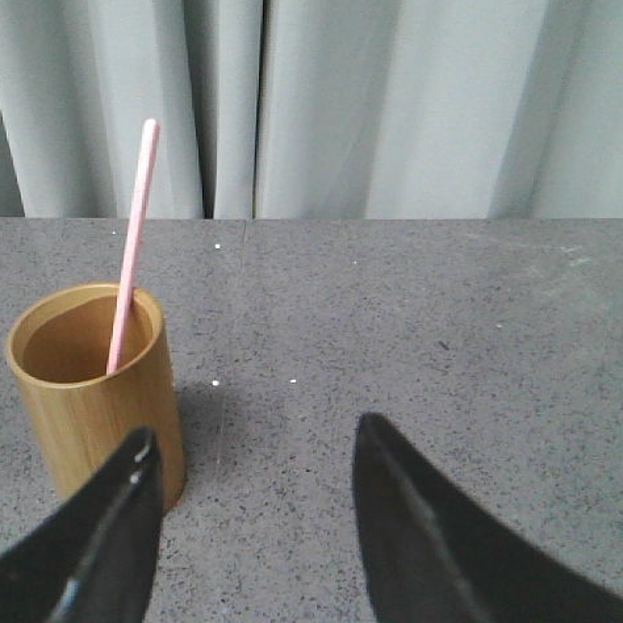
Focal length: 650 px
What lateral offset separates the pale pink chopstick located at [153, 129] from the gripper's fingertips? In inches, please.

left by 2.3

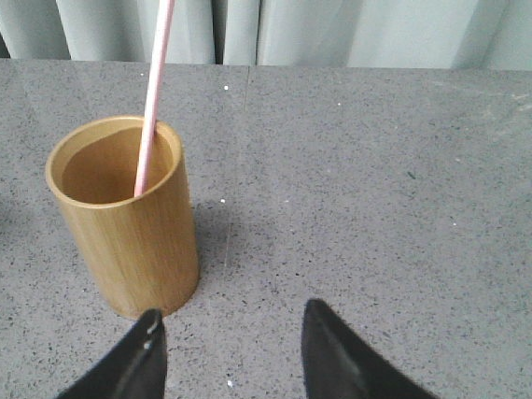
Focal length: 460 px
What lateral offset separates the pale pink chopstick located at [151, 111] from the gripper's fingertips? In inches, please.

left by 2.1

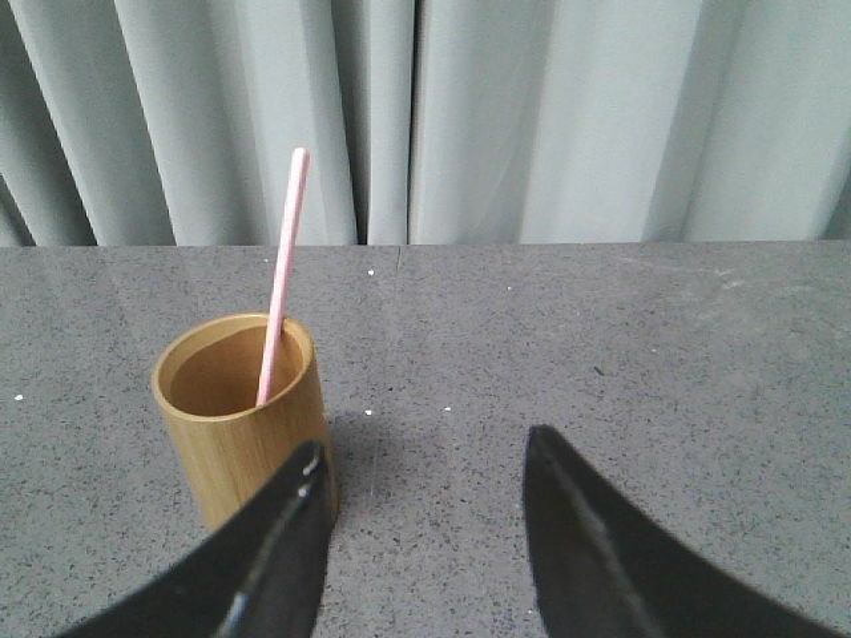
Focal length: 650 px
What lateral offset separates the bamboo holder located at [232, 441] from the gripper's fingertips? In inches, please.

left by 3.7

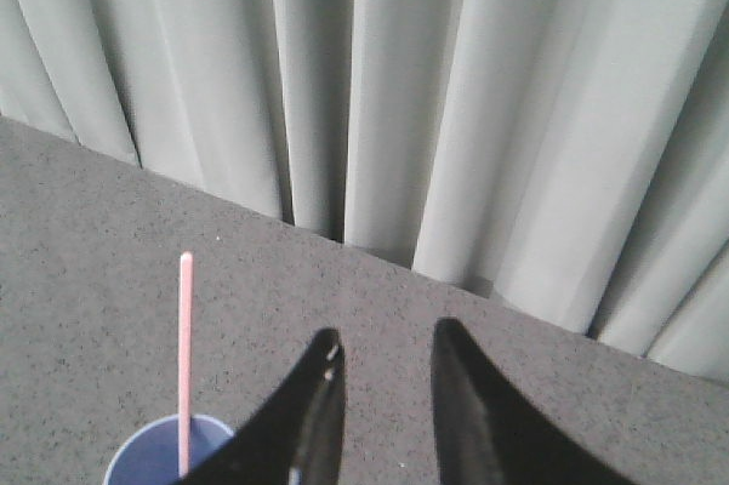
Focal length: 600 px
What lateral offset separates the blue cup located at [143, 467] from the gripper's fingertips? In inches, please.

left by 5.9

